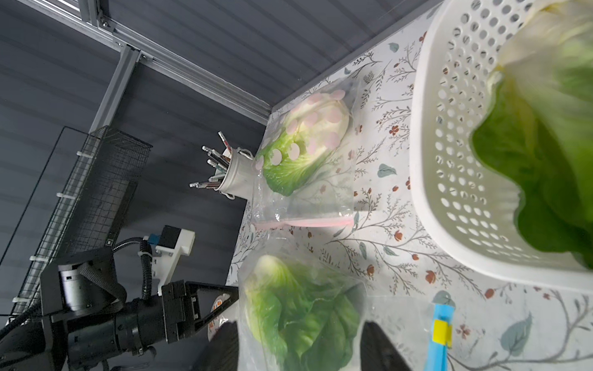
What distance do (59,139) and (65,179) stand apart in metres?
0.078

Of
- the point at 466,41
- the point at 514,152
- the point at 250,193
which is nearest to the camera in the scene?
the point at 514,152

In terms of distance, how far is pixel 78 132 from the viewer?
61.5 centimetres

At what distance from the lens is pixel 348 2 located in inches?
17.50

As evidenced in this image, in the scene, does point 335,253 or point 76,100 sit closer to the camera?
point 335,253

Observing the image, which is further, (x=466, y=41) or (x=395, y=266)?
(x=395, y=266)

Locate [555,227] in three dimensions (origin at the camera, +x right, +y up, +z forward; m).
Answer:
(0.130, -0.019, 0.137)

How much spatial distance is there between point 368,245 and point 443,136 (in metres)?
0.165

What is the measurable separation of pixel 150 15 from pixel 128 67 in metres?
0.139

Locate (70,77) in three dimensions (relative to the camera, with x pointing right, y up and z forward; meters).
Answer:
(-0.495, 0.220, 0.615)

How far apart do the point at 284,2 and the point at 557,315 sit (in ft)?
1.688

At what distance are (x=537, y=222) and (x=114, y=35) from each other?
0.811 metres

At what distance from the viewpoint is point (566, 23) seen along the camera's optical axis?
0.164 metres

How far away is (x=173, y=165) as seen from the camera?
722mm

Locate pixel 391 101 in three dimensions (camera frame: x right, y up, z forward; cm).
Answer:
(13.5, 11.2, 38.9)

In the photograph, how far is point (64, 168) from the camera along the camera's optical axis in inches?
23.53

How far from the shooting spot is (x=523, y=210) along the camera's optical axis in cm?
13.6

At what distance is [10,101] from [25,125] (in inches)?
1.98

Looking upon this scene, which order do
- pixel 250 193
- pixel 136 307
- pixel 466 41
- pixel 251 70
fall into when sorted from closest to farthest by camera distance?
pixel 466 41 → pixel 136 307 → pixel 250 193 → pixel 251 70

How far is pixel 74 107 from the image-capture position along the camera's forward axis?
61.7 cm

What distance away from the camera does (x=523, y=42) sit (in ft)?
0.608

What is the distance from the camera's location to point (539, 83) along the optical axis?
0.500 ft
